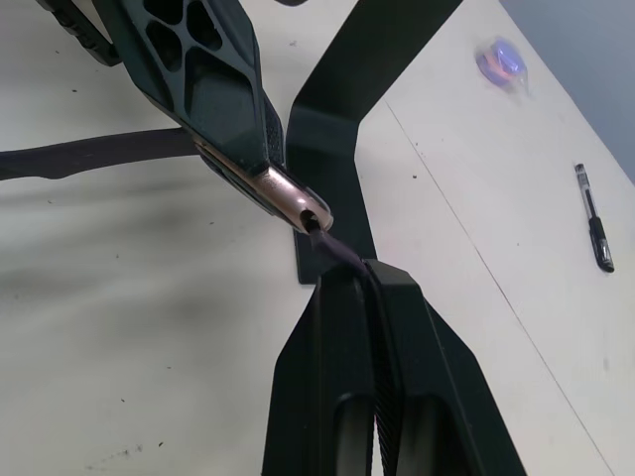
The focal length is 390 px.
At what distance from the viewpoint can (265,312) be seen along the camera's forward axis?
0.192 meters

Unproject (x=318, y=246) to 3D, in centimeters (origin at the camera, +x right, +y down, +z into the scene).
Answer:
(0.0, 0.3, 8.3)

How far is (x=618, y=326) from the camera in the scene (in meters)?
0.348

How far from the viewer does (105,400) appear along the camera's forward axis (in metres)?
0.145

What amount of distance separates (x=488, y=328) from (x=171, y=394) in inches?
8.22

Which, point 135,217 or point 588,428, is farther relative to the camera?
point 588,428

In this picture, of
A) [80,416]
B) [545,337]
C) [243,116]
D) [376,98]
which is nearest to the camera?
[243,116]

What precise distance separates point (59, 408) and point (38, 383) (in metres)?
0.012

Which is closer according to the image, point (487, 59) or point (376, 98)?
point (376, 98)

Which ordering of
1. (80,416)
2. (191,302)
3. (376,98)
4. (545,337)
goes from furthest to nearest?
(545,337), (376,98), (191,302), (80,416)

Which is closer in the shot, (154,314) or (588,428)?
(154,314)

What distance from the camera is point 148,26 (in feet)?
0.241

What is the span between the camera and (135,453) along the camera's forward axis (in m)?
0.142

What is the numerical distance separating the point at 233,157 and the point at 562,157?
0.486 metres

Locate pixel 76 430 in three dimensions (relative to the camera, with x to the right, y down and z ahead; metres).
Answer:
(-0.087, 0.071, 0.137)

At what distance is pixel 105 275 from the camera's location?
0.539 feet

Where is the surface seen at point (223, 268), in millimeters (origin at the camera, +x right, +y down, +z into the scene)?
(-47, 17, 191)

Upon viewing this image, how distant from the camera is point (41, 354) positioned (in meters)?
0.142

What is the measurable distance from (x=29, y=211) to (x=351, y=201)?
169 mm

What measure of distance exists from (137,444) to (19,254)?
0.287 ft

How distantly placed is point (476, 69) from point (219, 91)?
0.448m

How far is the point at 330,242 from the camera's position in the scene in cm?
8.3

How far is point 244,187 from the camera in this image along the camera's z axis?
0.276 ft
